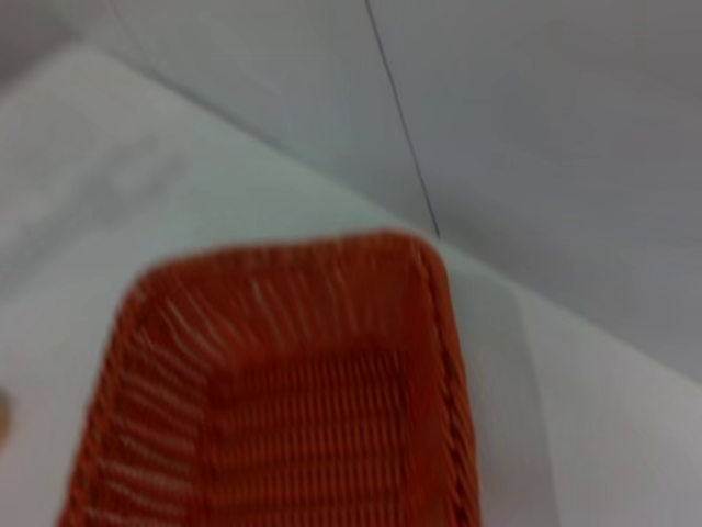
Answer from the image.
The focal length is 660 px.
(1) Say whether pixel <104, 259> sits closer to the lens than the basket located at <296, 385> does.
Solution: No
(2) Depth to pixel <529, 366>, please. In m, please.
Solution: 0.405 m
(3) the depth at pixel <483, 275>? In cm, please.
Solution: 45.1 cm
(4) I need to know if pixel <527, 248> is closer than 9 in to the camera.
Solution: No
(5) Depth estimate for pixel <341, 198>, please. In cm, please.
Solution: 53.2 cm
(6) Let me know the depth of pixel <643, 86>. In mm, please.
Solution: 246 mm
